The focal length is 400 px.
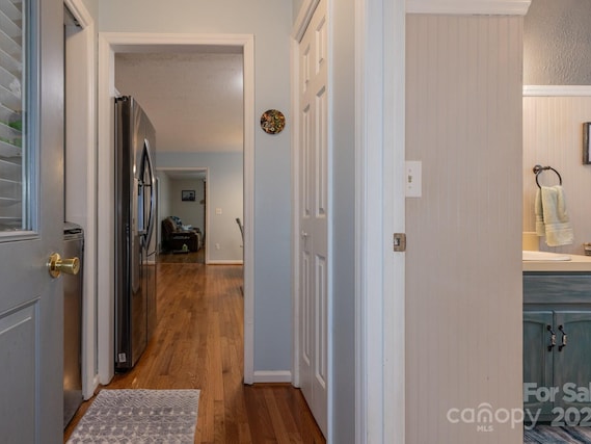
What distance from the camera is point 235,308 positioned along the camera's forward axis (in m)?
4.48

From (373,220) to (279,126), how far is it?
138 centimetres

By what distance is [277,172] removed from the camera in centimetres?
250

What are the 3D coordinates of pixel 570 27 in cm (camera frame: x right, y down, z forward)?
(151, -106, 220)

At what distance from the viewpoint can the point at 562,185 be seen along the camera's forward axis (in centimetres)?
225

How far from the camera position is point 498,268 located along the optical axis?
144 cm

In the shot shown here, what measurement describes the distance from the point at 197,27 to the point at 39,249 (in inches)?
77.1

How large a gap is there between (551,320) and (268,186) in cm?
163

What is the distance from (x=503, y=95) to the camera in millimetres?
1455

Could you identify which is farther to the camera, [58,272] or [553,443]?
[553,443]

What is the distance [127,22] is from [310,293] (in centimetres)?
193

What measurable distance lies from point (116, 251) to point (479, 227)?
2.08m

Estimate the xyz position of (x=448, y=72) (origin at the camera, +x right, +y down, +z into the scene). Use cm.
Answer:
(54, -53, 143)

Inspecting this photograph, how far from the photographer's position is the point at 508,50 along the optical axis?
4.76 ft

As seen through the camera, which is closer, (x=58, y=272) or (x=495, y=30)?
(x=58, y=272)

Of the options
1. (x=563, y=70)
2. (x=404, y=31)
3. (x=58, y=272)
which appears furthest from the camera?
(x=563, y=70)

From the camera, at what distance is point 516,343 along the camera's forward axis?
1466 millimetres

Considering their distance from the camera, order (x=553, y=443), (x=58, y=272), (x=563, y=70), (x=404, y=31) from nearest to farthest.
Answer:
1. (x=58, y=272)
2. (x=404, y=31)
3. (x=553, y=443)
4. (x=563, y=70)

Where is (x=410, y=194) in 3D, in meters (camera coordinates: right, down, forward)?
(0.40, -0.09, 1.38)

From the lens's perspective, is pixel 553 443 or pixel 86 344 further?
pixel 86 344

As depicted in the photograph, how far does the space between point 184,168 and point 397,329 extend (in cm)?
788

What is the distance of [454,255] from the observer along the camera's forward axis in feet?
4.67

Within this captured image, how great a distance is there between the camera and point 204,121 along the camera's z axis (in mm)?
5919
